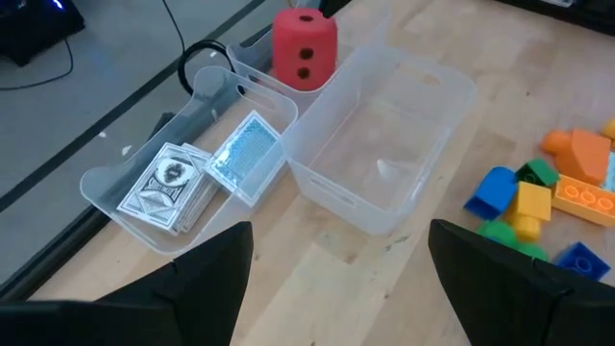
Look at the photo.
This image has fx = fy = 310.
Q1. so is the orange block seen at <581, 200> more than 50 cm from the fingertips in a straight line or what? Yes or no?
A1. no

Q2. For lining up with the red die seen at <304, 37>, which lateral direction is correct for the gripper?
A2. left

Q3. Which direction, right or left, would a robot push the green block seen at <536, 173> to get it to the red die seen at <304, 37>?
A3. left

Q4. Against the red die seen at <304, 37>, is the orange block seen at <581, 200> down or up in the picture?
A4. down

Q5. Tell me whether the green block seen at <536, 173> needs to go down or up in the image to reach the red die seen at <304, 37>.
A5. up

